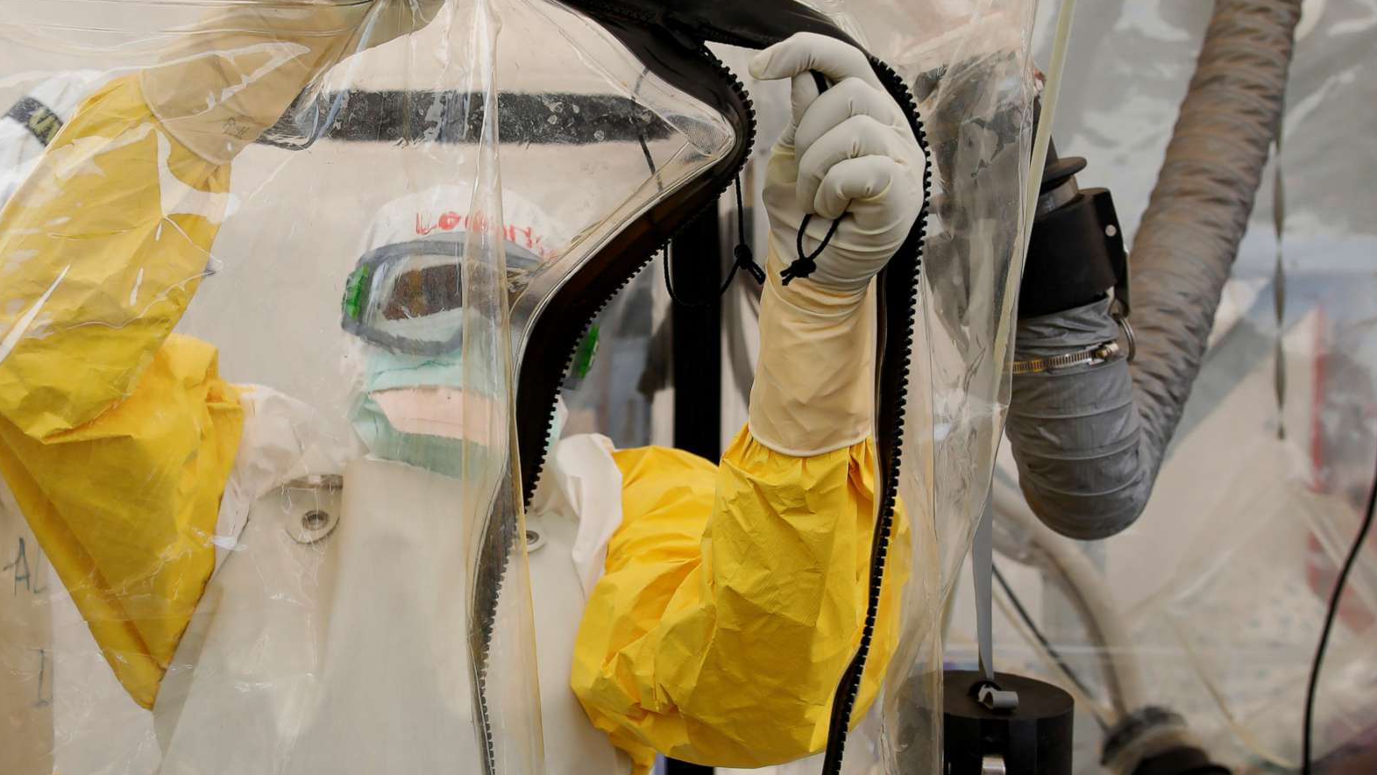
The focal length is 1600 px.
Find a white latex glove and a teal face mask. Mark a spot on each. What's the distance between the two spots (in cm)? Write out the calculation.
White latex glove: pixel (838, 166), depth ≈ 99.5 cm
Teal face mask: pixel (400, 420), depth ≈ 103.7 cm
Gap in the image plane ≈ 31.8 cm
Depth gap = 103.7 - 99.5 = 4.2 cm
Total distance = sqrt(gap in the image plane^2 + depth gap^2) = sqrt(31.8^2 + 4.2^2) = 32.1 cm
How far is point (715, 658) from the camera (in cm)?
117.7
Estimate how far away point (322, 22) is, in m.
1.004
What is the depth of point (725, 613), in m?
1.159
